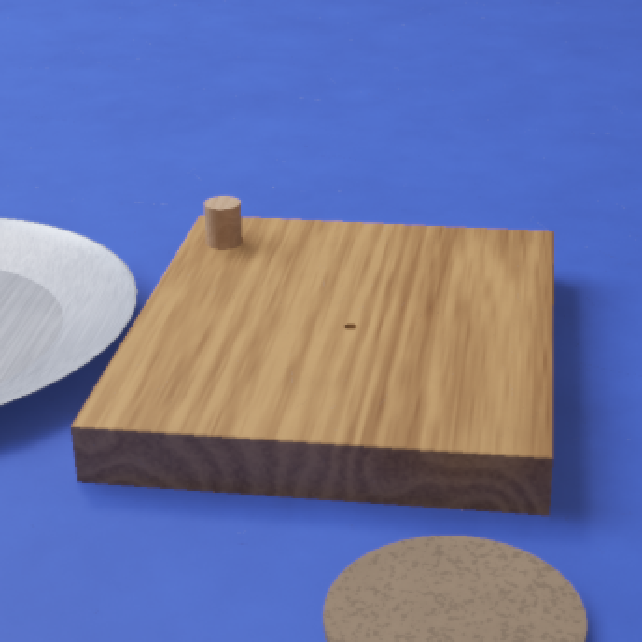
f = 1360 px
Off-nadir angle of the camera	63°
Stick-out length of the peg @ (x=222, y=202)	0.8 inches
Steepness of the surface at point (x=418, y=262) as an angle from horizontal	0°
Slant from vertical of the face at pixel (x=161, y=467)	0°
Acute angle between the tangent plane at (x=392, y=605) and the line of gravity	90°
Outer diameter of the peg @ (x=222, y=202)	0.7 inches
